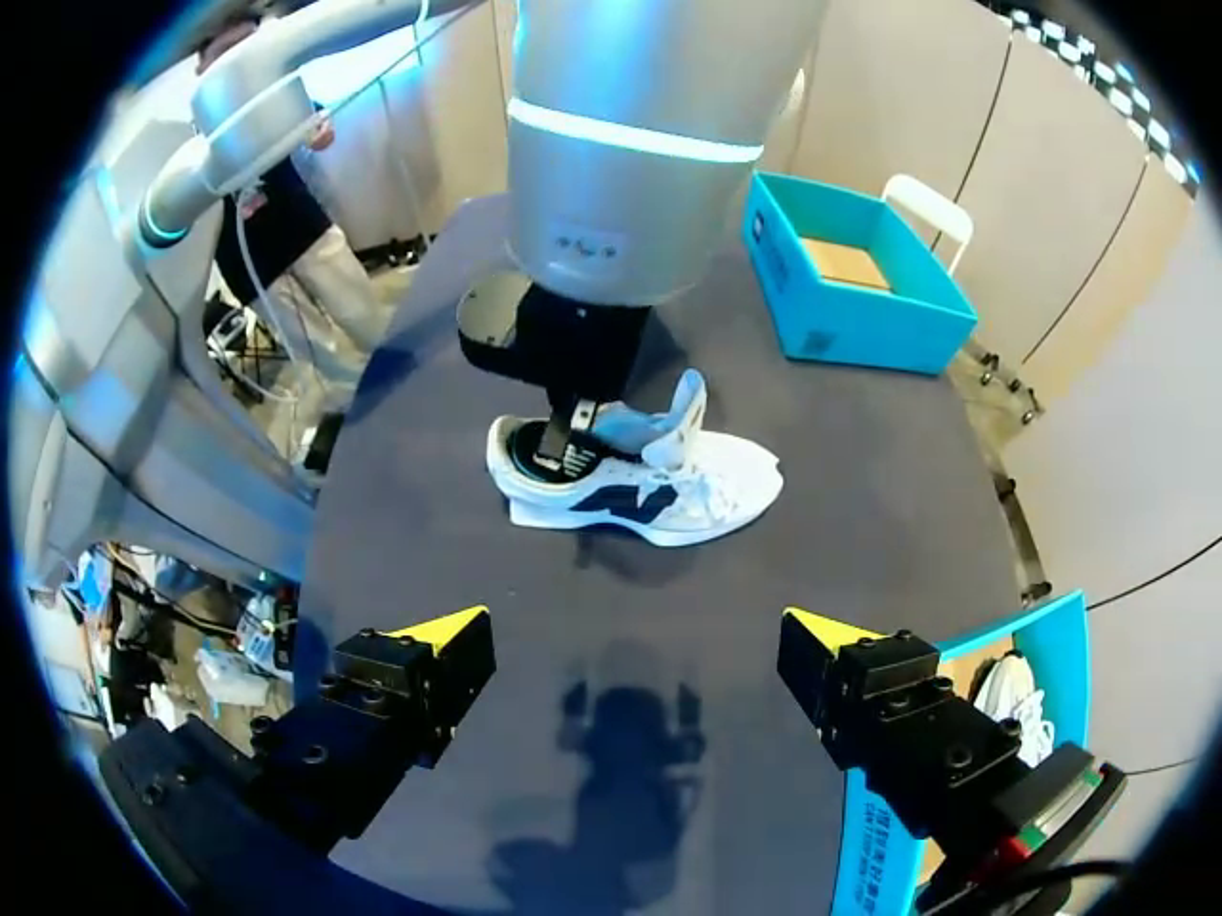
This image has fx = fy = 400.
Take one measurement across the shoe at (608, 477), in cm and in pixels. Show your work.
True span ≈ 26.2 cm
Edges: (507, 501), (753, 444)
Span in the image = sqrt((753 - 507)^2 + (501 - 444)^2) = 253 px
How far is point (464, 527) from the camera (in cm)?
41.1
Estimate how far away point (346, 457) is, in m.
0.45
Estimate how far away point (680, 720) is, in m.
0.33
